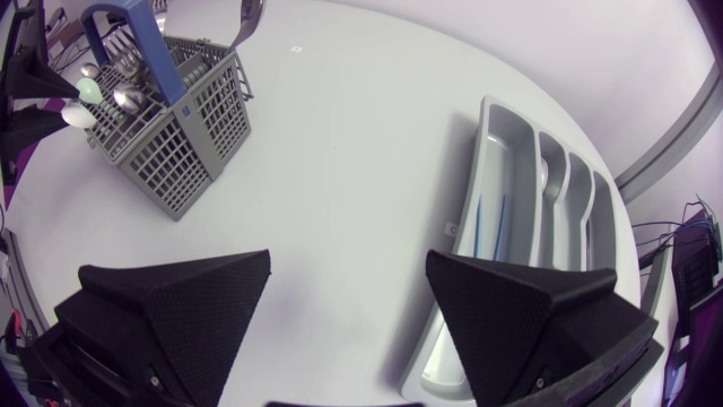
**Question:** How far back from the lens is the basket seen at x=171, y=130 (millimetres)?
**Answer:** approximately 168 mm

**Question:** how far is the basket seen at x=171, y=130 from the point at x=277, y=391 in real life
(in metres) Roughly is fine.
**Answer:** approximately 0.24 m

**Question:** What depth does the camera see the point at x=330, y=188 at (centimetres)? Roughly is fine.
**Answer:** approximately 27 cm

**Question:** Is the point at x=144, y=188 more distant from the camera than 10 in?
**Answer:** no

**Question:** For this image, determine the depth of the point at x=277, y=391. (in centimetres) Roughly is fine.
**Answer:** approximately 17 cm

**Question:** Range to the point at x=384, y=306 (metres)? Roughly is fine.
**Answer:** approximately 0.22 m

